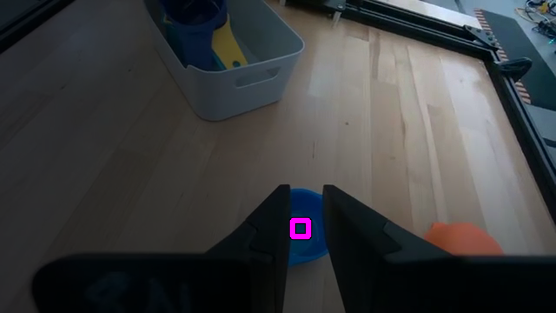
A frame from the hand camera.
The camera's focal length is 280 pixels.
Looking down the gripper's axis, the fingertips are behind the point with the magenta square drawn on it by 13.2 centimetres.
